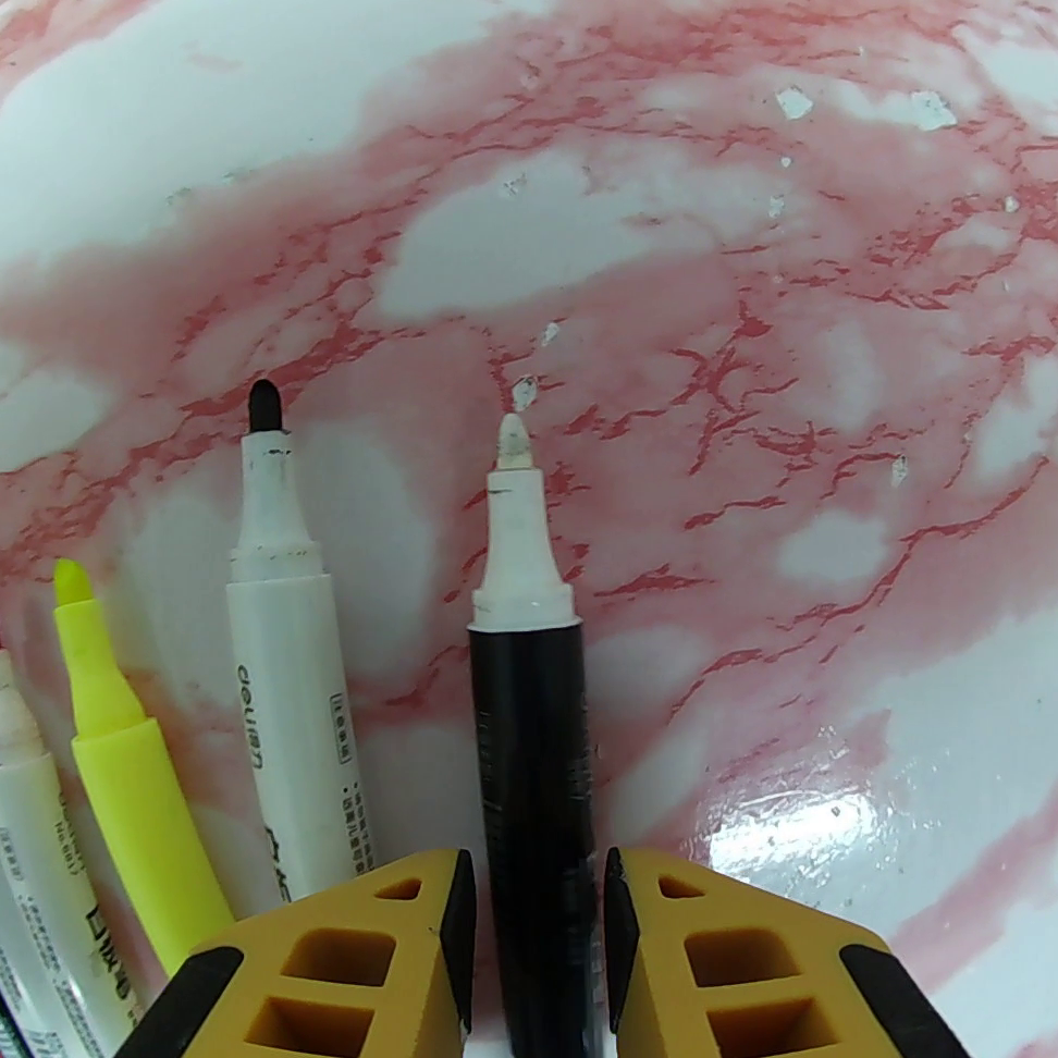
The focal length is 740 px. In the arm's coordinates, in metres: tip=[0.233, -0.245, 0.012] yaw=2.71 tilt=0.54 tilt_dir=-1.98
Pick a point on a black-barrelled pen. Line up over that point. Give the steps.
Black-barrelled pen: at (530, 737)
Going straight down, the gripper lands at: (498, 851)
Error right in the image ≈ 0.005 m
Error up in the image ≈ 0.019 m
Image right, in the arm's axes = (cos(yaw), sin(yaw)) = (cos(2.71), sin(2.71)) = (-0.908, 0.418)
Image up, in the arm's axes = (-sin(yaw), cos(yaw)) = (-0.418, -0.908)
Move = error right × image right + error up × image up = 0.005 × (-0.908, 0.418) + 0.019 × (-0.418, -0.908) = (-0.012, -0.015) m
Goal = tip + move = (0.233, -0.245) + (-0.012, -0.015) = (0.221, -0.260) m
Length of the move = √((-0.012)² + (-0.015)²) = 0.019 m
Already lined up (within 0.02 m)? 0.019 < 0.02, so yes
